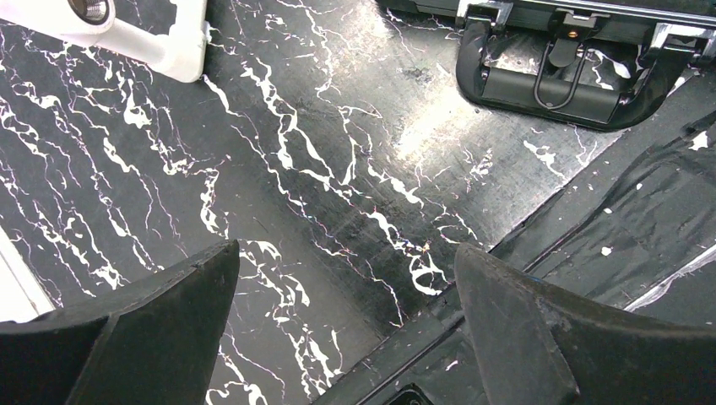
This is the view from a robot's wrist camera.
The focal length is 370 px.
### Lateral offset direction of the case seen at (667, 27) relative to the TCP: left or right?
right

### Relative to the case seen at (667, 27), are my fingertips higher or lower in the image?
Lower.

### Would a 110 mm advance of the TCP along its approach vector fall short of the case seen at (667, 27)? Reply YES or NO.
YES.

